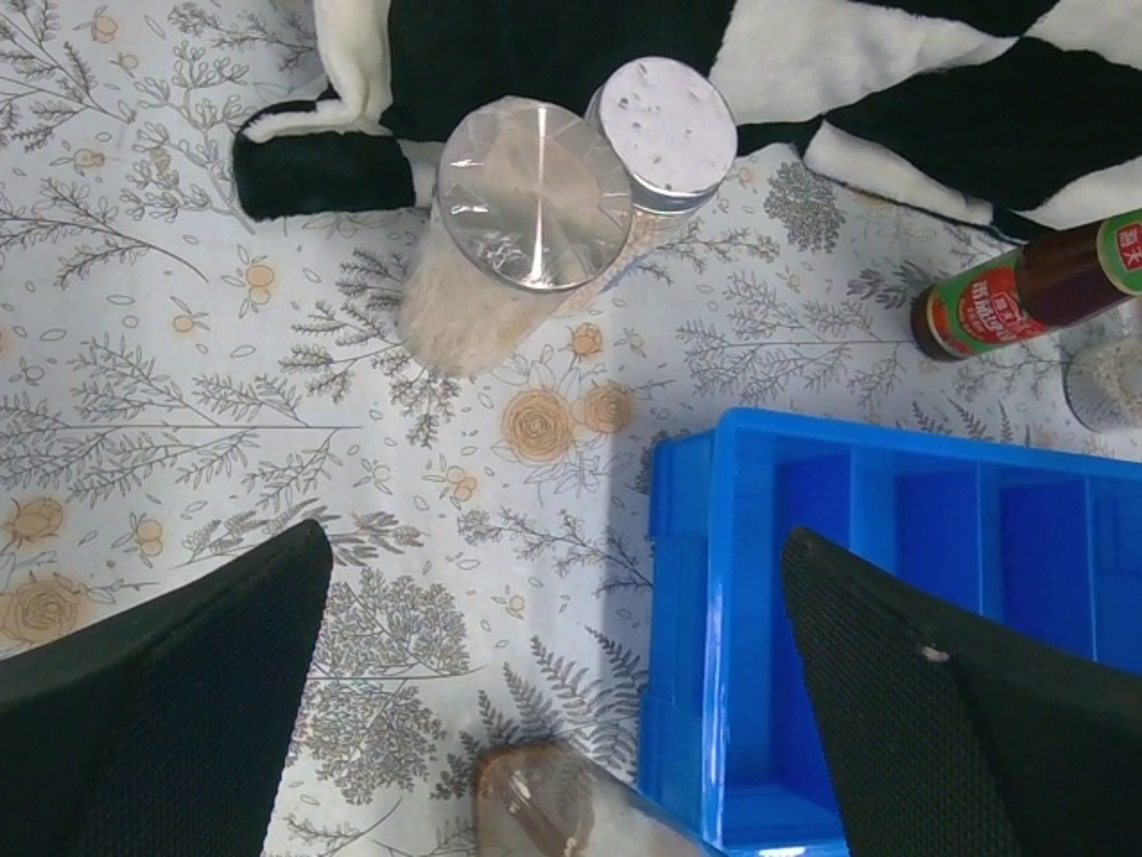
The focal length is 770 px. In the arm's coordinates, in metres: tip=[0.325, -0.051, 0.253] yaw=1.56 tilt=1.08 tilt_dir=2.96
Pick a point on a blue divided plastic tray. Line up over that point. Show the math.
Blue divided plastic tray: at (1074, 545)
Spot straight below the gripper: (404, 562)
Gap right in the image ~ 0.376 m
Gap up in the image ~ 0.013 m
Image right, in the arm's axes = (cos(yaw), sin(yaw)) = (cos(1.56), sin(1.56)) = (0.011, 1.000)
Image up, in the arm's axes = (-sin(yaw), cos(yaw)) = (-1.000, 0.011)
Move = gap right * image right + gap up * image up = 0.376 * (0.011, 1.000) + 0.013 * (-1.000, 0.011) = (-0.009, 0.376) m
New position = tip + move = (0.325, -0.051) + (-0.009, 0.376) = (0.316, 0.325) m
Length of the move = sqrt((-0.009)**2 + 0.376**2) = 0.376 m
Lined up before moving (within 0.02 m)? 0.376 >= 0.02, so no
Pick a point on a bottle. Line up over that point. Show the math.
Bottle: at (1105, 260)
Spot straight below the gripper: (404, 562)
Gap right in the image ~ 0.319 m
Gap up in the image ~ 0.148 m
Image right, in the arm's axes = (cos(yaw), sin(yaw)) = (cos(1.56), sin(1.56)) = (0.011, 1.000)
Image up, in the arm's axes = (-sin(yaw), cos(yaw)) = (-1.000, 0.011)
Move = gap right * image right + gap up * image up = 0.319 * (0.011, 1.000) + 0.148 * (-1.000, 0.011) = (-0.144, 0.321) m
New position = tip + move = (0.325, -0.051) + (-0.144, 0.321) = (0.181, 0.270) m
Length of the move = sqrt((-0.144)**2 + 0.321**2) = 0.352 m
Lined up before moving (within 0.02 m)? 0.352 >= 0.02, so no
